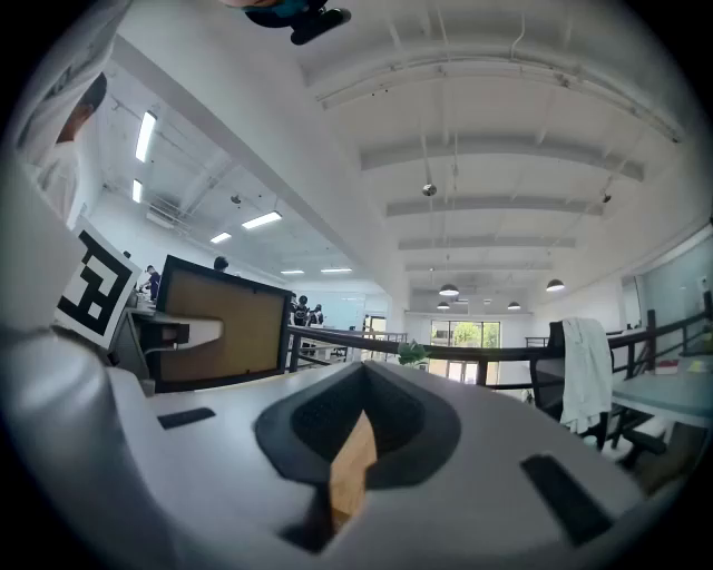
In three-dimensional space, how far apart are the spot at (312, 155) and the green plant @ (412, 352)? 6.6 ft
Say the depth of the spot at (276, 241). 17.1 ft
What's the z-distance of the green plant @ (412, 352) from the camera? 2.3 ft
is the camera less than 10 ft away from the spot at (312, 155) yes
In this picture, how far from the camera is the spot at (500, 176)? 7.0 ft
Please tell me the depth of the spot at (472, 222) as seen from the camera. 11.3 ft
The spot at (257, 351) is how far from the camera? 0.7 ft
